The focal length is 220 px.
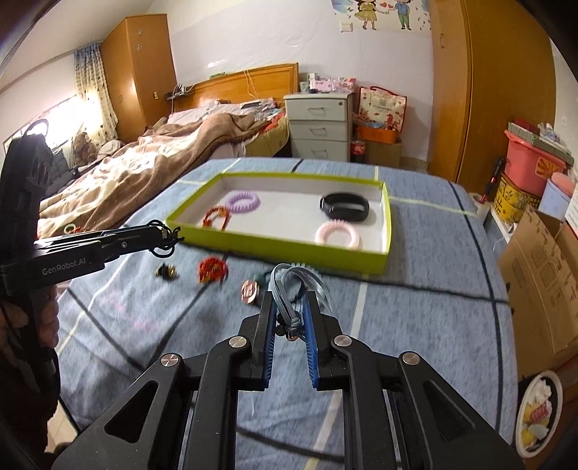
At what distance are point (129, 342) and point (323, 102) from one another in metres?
1.37

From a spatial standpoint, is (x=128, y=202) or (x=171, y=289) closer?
(x=171, y=289)

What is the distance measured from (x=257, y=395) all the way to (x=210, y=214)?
0.25 m

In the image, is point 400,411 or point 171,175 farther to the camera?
point 171,175

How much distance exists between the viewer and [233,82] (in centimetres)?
153.9

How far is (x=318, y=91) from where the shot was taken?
1.24 m

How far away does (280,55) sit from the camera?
52.47 inches

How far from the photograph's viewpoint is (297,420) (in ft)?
0.39

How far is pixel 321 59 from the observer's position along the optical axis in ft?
4.13

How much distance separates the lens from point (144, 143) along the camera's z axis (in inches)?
54.88

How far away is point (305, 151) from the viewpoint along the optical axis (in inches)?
54.52

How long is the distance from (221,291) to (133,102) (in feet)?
8.09

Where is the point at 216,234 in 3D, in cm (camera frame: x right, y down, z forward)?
(-7.9, -1.0, 24.0)

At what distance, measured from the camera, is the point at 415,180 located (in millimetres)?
343

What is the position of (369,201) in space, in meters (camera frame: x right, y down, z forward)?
(0.120, -0.061, 0.306)

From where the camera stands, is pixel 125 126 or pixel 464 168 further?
pixel 125 126

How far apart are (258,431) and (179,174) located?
773 mm
